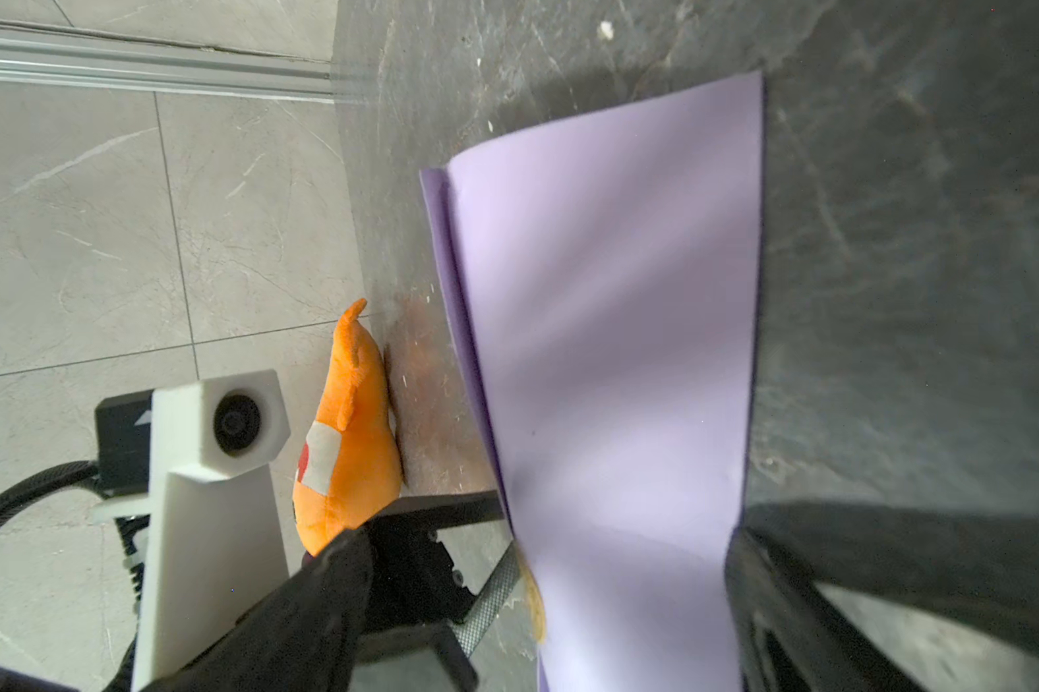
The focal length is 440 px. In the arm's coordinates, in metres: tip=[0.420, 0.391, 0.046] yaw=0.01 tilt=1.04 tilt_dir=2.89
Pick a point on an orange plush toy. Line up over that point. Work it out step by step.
Orange plush toy: at (347, 484)
Where the gripper would land: (670, 496)
Offset right in the image ~ -0.319 m
Offset up in the image ~ -0.171 m (as if seen from straight overhead; perspective puts the point's pixel above the landing spot)
Image right, in the arm's axes = (cos(yaw), sin(yaw)) = (cos(0.01), sin(0.01)) = (1.000, 0.010)
Image up, in the arm's axes = (-sin(yaw), cos(yaw)) = (-0.010, 1.000)
Move = offset right * image right + offset up * image up = -0.319 * (1.000, 0.010) + (-0.171) * (-0.010, 1.000) = (-0.317, -0.174) m
Goal = tip + move = (0.420, 0.391) + (-0.317, -0.174) = (0.103, 0.217) m
Distance to move = sqrt((-0.317)**2 + (-0.174)**2) = 0.362 m
Lined up before the move (within 0.02 m)? 0.362 >= 0.02, so no
